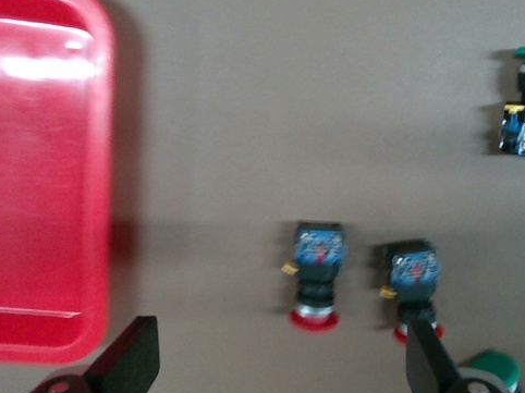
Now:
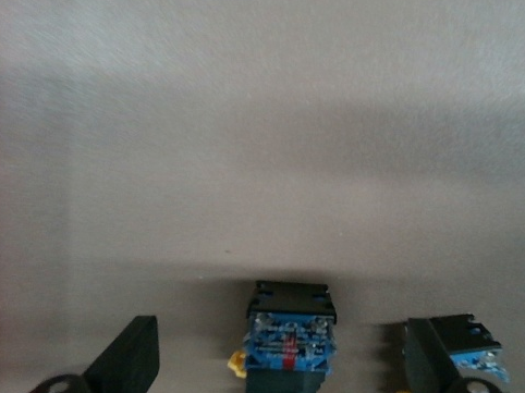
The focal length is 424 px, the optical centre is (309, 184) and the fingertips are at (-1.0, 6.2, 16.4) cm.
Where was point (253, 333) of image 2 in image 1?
[300, 243]
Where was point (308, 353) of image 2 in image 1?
[330, 253]
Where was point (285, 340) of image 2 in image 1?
[318, 246]
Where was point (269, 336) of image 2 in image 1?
[309, 244]
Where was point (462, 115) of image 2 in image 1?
[413, 122]
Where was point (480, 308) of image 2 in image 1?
[429, 234]
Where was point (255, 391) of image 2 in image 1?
[301, 277]
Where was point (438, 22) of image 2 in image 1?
[397, 72]
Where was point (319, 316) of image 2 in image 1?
[337, 231]
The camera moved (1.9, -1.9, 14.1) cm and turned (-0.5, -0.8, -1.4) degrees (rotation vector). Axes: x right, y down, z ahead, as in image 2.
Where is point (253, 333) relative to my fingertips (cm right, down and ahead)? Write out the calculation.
Match in image 1: (300, 243)
Lens distortion: small
With the camera's turn undone = (300, 243) rotated by (0.5, 0.8, 1.4) degrees = (305, 239)
Parallax in y = 239 - 333 = -94 px
Pixels from centre = 239 - 184 = 55 px
Depth = (focal length * move down - pixels from centre * move ahead) / parallax = (424 * (-1.9) - 55 * 14.1) / (-94) = (-805.6 - 775.5) / (-94) = -1581.1 / (-94) = 16.8 cm
Right of the camera = (x - centre x) * depth / focal length = (253 - 309) * 16.8 / 424 = -2.2 cm
Down from the camera = (y - centre y) * depth / focal length = (333 - 184) * 16.8 / 424 = 5.9 cm
Offset = (right, down, depth) - fingertips = (-2.2, 5.9, 16.8) - (-1.0, 6.2, 16.4) = (-1.2, -0.3, 0.4) cm
Between the fingers? yes
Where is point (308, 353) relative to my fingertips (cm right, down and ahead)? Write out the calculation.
Match in image 1: (330, 253)
Lens distortion: small
With the camera's turn undone = (330, 253) rotated by (0.5, 0.8, 1.4) degrees = (334, 250)
Parallax in y = 250 - 353 = -103 px
Pixels from centre = 250 - 184 = 66 px
Depth = (focal length * move down - pixels from centre * move ahead) / parallax = (424 * (-1.9) - 66 * 14.1) / (-103) = (-805.6 - 930.6) / (-103) = -1736.2 / (-103) = 16.9 cm
Right of the camera = (x - centre x) * depth / focal length = (308 - 309) * 16.9 / 424 = 0.0 cm
Down from the camera = (y - centre y) * depth / focal length = (353 - 184) * 16.9 / 424 = 6.7 cm
Offset = (right, down, depth) - fingertips = (0.0, 6.7, 16.9) - (-1.0, 6.2, 16.4) = (1.0, 0.5, 0.5) cm
Between the fingers? yes
